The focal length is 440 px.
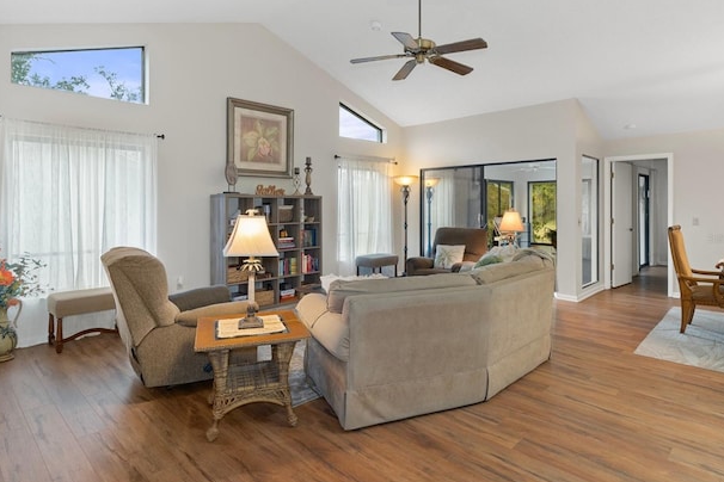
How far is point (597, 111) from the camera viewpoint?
20.6 ft

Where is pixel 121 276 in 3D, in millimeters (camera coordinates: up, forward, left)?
(-231, 2920, 1576)

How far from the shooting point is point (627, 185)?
7.70m

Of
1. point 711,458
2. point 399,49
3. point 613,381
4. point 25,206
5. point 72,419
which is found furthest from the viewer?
point 399,49

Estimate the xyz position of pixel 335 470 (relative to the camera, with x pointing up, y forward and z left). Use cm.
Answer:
(-117, 227, 14)

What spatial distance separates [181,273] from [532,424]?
4.29 metres

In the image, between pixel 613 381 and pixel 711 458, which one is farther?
pixel 613 381

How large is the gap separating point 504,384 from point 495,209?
440 centimetres

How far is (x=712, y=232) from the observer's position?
20.6 feet

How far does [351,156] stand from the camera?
720 centimetres

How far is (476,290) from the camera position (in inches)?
114

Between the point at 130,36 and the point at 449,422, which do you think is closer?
the point at 449,422

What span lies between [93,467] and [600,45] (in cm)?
578

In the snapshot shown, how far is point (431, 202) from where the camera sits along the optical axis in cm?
792

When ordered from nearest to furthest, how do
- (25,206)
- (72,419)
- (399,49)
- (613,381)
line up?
(72,419) < (613,381) < (25,206) < (399,49)

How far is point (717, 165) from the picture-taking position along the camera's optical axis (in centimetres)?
619

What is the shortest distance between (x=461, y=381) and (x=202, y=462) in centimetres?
162

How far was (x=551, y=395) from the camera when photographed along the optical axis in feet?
10.3

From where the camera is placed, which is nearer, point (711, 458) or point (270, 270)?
point (711, 458)

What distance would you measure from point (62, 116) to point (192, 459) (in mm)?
3858

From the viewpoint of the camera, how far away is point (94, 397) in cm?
315

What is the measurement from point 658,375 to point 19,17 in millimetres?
6361

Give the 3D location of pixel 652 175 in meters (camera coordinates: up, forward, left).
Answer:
(1.41, 9.51, -6.32)
